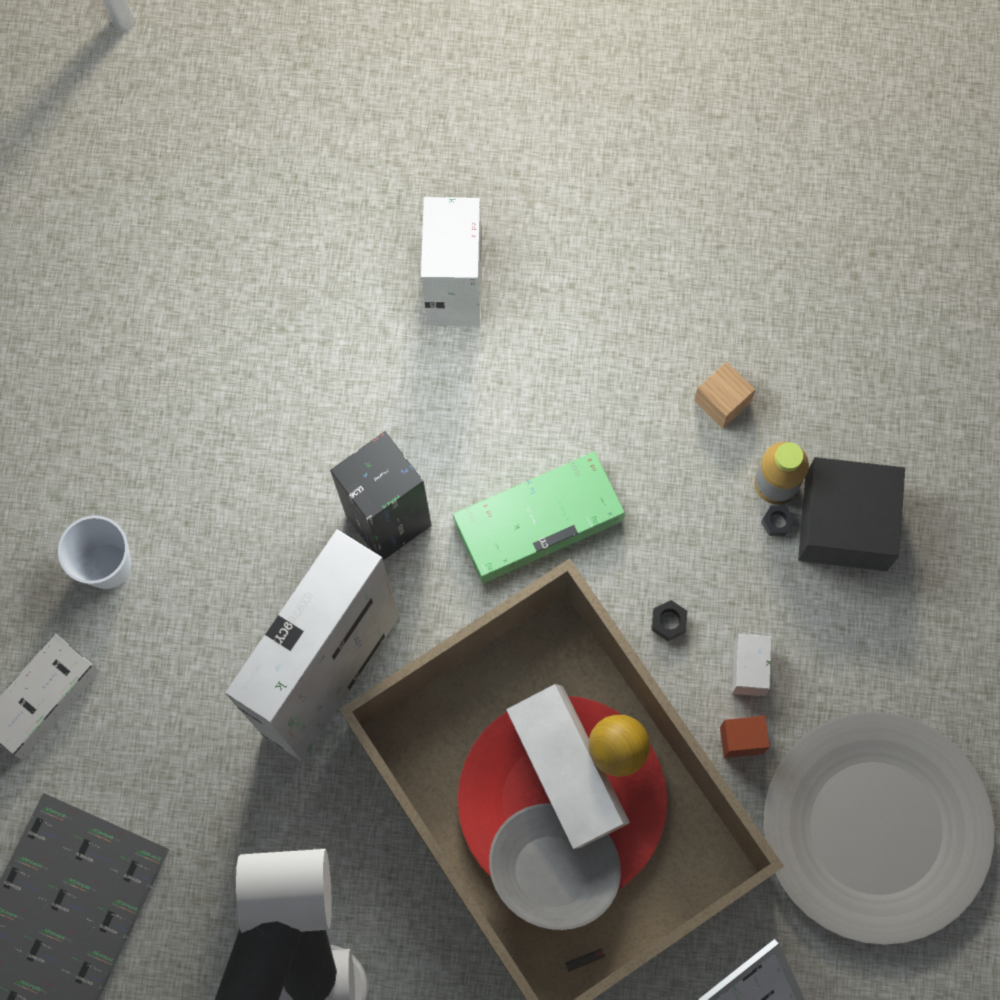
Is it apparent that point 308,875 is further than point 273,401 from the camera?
No

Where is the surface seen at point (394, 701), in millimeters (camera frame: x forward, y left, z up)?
(2152, 119, -226)

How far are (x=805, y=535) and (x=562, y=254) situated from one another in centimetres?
45.9

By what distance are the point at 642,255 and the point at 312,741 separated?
0.706 meters

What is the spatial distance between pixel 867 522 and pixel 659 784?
37.5 centimetres

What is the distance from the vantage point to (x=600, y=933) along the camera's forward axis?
2106 mm

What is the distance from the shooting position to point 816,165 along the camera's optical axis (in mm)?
2351

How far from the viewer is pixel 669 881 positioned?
6.957 feet

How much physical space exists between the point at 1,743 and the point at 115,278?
579 mm

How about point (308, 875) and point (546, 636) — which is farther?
point (546, 636)

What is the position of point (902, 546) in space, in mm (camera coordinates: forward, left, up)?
(2222, -467, -54)

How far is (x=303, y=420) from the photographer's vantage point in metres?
2.271

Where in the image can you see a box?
[852,514]

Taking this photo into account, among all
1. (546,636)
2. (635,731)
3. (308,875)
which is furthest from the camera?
(546,636)

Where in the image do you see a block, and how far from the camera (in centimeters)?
(724,395), 222.3 centimeters

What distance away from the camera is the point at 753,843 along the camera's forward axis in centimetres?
203.5

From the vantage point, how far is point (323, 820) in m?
2.146

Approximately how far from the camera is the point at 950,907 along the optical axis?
2096mm

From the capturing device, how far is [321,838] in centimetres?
214.0
